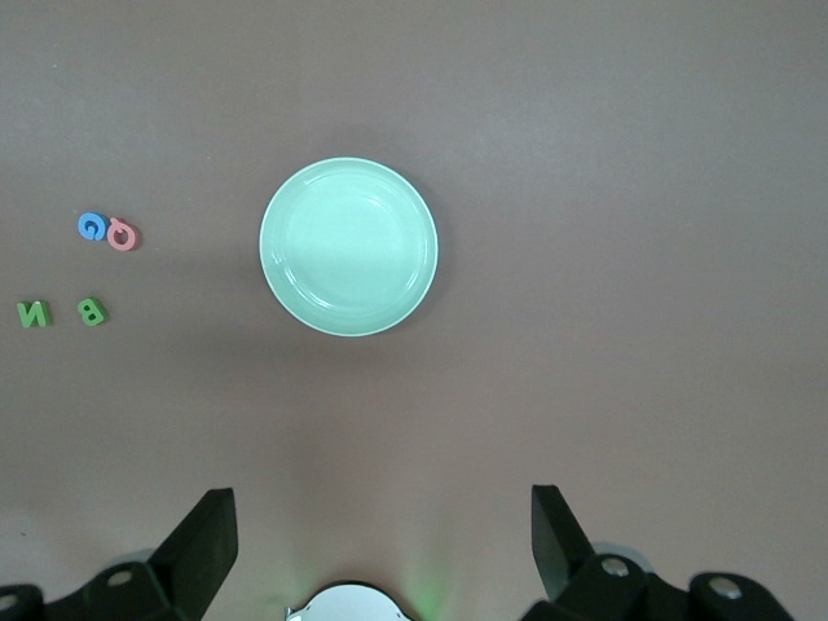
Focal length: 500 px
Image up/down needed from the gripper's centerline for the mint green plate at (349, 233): up
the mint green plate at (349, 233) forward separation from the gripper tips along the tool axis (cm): 42.4
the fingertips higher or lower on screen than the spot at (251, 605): higher
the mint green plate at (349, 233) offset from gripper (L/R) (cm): left: 6.2
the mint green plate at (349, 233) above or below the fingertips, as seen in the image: above
